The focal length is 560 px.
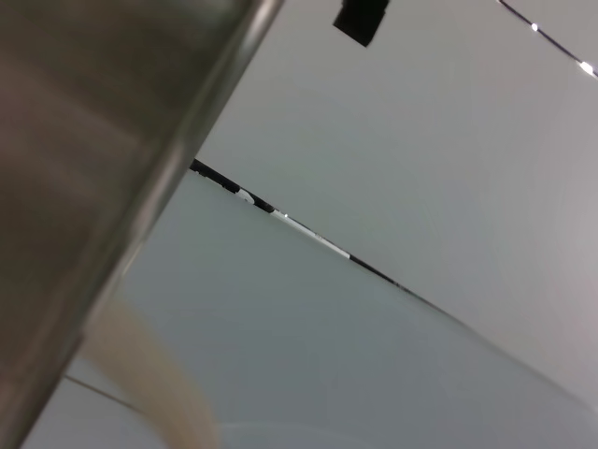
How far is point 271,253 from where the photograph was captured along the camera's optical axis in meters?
0.792

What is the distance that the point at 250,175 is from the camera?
0.854 metres

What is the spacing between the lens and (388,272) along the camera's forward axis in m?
0.892

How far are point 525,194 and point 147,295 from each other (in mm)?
530

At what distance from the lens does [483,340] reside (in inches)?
33.17

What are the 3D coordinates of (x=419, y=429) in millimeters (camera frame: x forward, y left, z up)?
(684, -136, -245)

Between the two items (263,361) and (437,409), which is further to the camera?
(437,409)

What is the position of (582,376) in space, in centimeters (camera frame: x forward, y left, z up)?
(91.8, -44.5, -24.2)

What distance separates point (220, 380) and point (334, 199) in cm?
36.3

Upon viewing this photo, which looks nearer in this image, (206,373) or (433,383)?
(206,373)

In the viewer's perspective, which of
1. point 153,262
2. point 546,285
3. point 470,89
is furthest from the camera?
point 546,285

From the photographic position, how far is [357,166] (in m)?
0.822

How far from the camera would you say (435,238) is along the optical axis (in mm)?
860

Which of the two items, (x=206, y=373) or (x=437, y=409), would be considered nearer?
(x=206, y=373)

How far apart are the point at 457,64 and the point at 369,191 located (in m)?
0.214

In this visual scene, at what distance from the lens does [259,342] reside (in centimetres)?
64.6

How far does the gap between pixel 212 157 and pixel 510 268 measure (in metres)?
0.477

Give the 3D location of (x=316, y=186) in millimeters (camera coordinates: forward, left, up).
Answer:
(847, -16, 59)

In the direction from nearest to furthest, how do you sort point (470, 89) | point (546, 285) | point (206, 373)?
point (206, 373) → point (470, 89) → point (546, 285)

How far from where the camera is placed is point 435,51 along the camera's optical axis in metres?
0.726

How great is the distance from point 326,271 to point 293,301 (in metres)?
0.110

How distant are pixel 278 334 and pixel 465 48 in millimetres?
426

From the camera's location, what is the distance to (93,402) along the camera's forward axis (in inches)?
19.35
